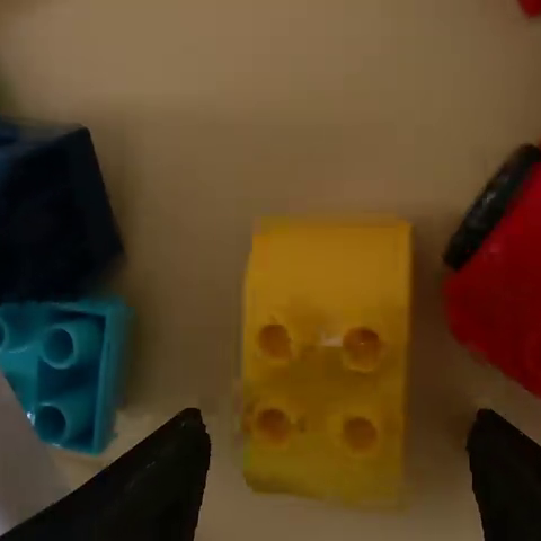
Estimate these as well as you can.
The TCP must translate sideways to align with the yellow block, by 0.2 centimetres left.
The camera sees the yellow block at a depth of 8.2 centimetres.
